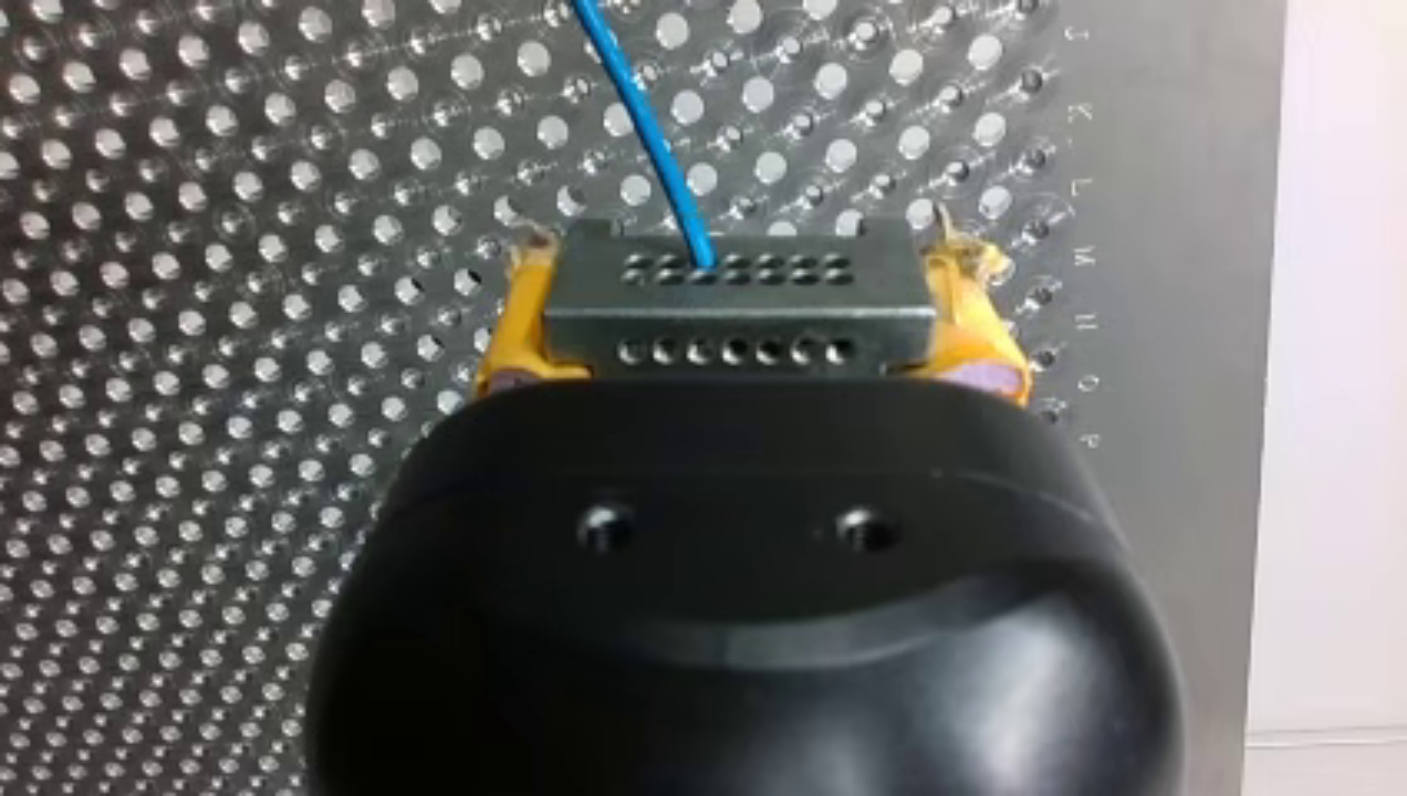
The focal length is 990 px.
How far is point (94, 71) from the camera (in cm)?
29.9
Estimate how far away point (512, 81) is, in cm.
28.3
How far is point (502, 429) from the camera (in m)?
0.093
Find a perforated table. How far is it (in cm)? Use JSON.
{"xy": [250, 333], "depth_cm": 33.5}
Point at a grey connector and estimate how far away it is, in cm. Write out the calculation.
Location: (738, 290)
Opposite edges: (545, 298), (930, 298)
Apparent size = 930 - 545 = 385 px
True size ~ 4.7 cm
Distance = focal length * true size / apparent size = 990 * 4.7 / 385 = 12.1 cm
